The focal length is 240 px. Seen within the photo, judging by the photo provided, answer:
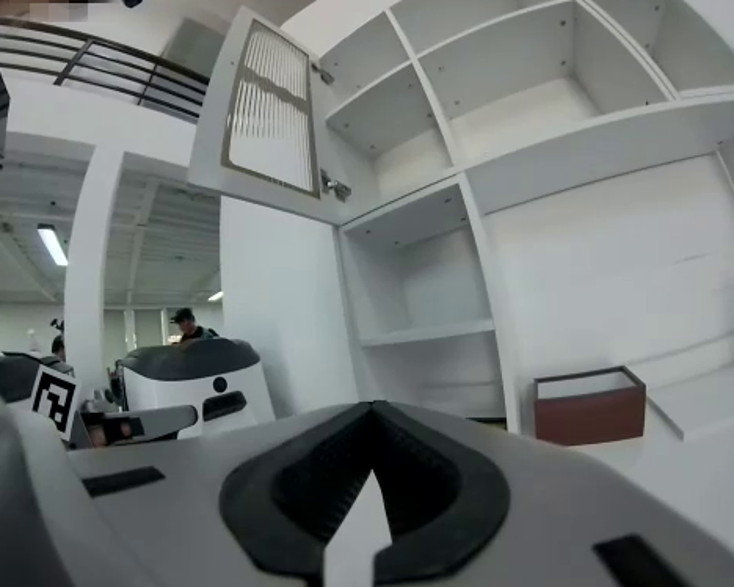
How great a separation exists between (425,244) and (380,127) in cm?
37.0

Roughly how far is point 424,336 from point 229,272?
4.830ft

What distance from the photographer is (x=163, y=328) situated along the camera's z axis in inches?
182.70

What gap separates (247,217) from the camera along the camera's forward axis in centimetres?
131.1

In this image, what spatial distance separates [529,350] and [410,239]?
414 mm

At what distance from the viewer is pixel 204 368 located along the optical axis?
0.69 metres

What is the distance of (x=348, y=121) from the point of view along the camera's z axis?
1.847 ft

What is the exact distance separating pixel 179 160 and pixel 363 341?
78.21 inches

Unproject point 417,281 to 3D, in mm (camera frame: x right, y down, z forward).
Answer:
(144, -33, 656)

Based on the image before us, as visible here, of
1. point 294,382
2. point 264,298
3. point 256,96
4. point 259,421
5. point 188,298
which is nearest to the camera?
point 256,96

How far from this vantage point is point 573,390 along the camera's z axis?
0.37 meters

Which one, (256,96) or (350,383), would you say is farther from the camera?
(350,383)

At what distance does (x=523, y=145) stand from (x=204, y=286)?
19.883 feet

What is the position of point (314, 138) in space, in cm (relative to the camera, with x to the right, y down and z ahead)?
(-12.8, -37.1, 49.9)

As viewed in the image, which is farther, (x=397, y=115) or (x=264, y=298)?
(x=264, y=298)

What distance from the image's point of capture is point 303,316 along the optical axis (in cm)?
96.0

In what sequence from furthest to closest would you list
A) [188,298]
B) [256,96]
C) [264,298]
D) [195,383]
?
[188,298] → [264,298] → [195,383] → [256,96]

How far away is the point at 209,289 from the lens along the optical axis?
16.615 ft

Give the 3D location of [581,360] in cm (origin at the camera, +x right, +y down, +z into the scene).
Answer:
(49.2, 15.8, 42.1)

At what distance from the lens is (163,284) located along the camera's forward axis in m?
4.09

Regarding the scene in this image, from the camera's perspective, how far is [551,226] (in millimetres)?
464

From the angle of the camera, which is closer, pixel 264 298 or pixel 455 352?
pixel 455 352

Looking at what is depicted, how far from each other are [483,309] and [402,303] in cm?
21.8
